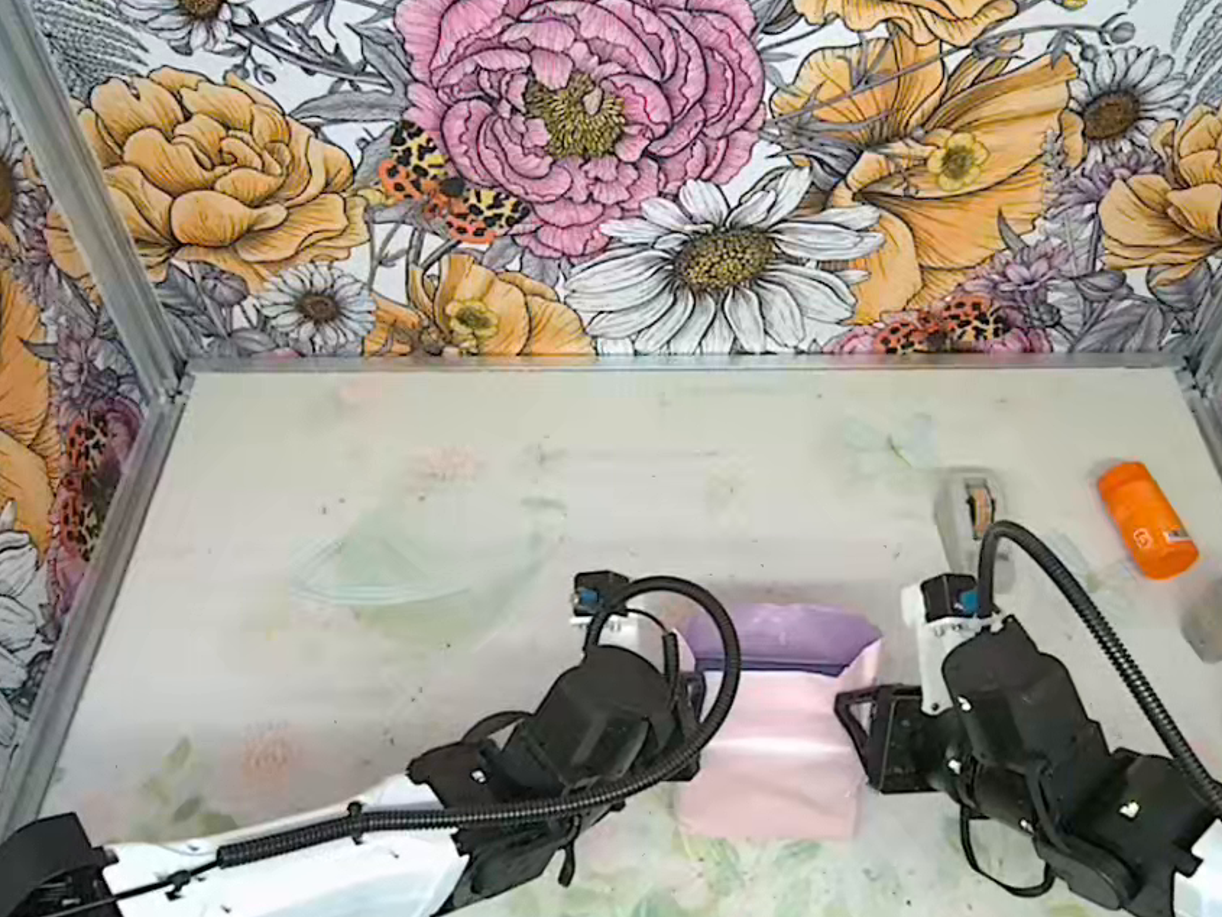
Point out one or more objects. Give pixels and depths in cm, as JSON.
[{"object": "orange bottle", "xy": [1160, 544], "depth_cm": 103.5}, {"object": "clear bottle black cap", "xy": [1221, 622], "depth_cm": 96.3}]
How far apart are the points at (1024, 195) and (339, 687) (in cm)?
82.6
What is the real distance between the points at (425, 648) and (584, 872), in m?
0.259
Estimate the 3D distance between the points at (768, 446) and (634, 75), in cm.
40.3
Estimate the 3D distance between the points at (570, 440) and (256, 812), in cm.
48.6
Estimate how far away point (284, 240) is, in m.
1.168
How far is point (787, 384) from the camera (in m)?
1.257
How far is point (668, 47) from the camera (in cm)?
100.8
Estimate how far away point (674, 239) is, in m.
1.163
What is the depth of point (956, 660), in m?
0.656
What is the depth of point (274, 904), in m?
0.494
